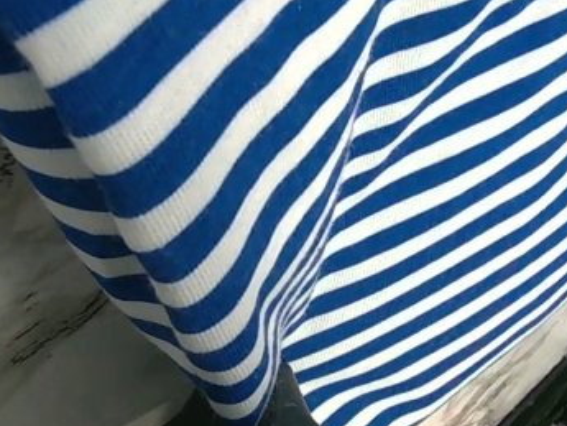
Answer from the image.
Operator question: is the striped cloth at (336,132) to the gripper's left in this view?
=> no
